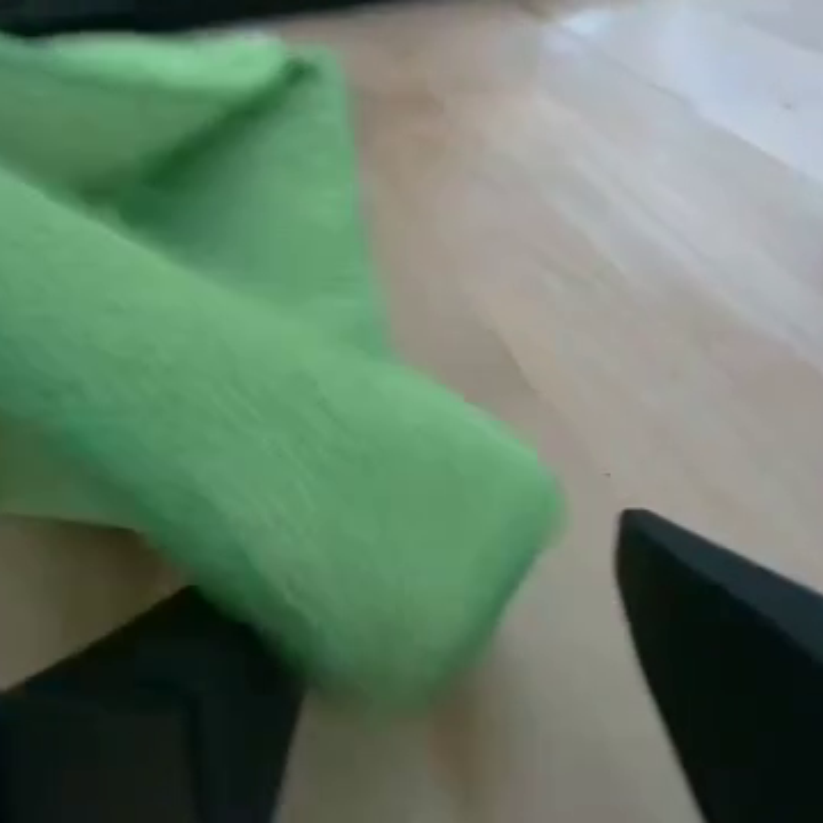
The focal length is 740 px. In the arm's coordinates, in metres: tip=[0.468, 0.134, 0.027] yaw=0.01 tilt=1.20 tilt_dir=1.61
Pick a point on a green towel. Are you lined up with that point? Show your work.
Green towel: pixel (21, 307)
Spot straight below the gripper: (465, 540)
Offset right in the picture ≈ -0.046 m
Offset up in the picture ≈ -0.004 m
Picture right, in the arm's axes = (cos(yaw), sin(yaw)) = (cos(0.01), sin(0.01)) = (1.000, 0.010)
Picture up, in the arm's axes = (-sin(yaw), cos(yaw)) = (-0.010, 1.000)
Move = offset right * picture right + offset up * picture up = -0.046 * (1.000, 0.010) + (-0.004) * (-0.010, 1.000) = (-0.046, -0.004) m
Goal = tip + move = (0.468, 0.134) + (-0.046, -0.004) = (0.422, 0.130) m
Length of the move = sqrt((-0.046)^2 + (-0.004)^2) = 0.046 m
Lined up (within 0.02 m)? 0.046 >= 0.02, so no
